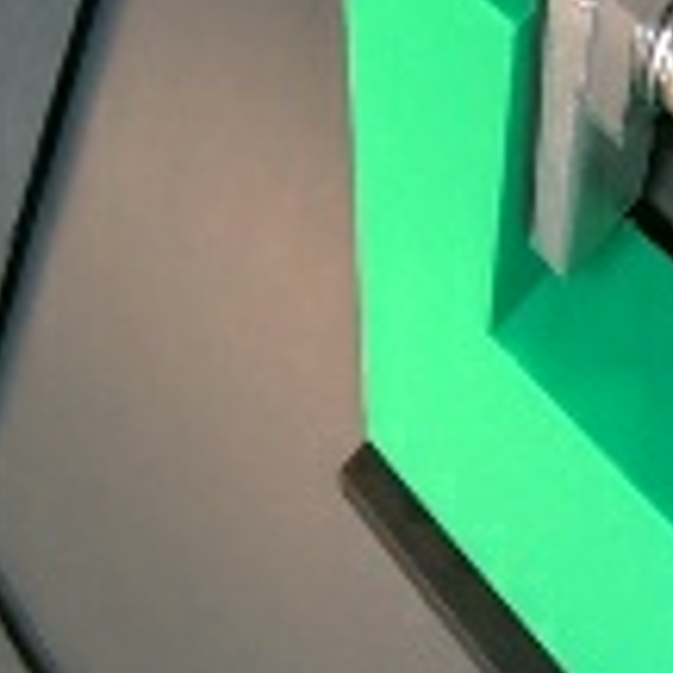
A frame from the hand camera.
Q1. Give me the depth of the point at (x=121, y=439).
A1. Roughly 0.310 m from the viewpoint.

Q2. Straight-line distance, the point at (x=90, y=327) to the point at (x=183, y=563)?
A2. Looks like 0.065 m.

Q3. Depth check: which is nearer the camera, the point at (x=28, y=626) or the point at (x=183, y=563)?
A3. That would be the point at (x=183, y=563).

